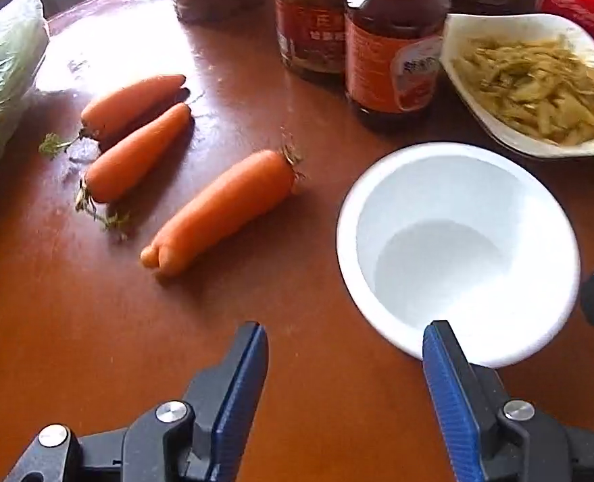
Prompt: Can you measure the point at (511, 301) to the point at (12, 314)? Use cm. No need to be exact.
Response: roughly 31 centimeters

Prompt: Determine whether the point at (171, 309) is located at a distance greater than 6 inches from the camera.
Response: yes

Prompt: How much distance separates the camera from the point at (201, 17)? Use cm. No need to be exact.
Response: The point at (201, 17) sits about 37 centimeters away.

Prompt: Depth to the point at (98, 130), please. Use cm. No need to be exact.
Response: Roughly 28 centimeters.

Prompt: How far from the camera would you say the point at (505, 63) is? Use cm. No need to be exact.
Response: I'd estimate 26 centimeters.

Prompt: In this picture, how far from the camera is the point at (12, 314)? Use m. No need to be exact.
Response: Depth: 0.23 meters.

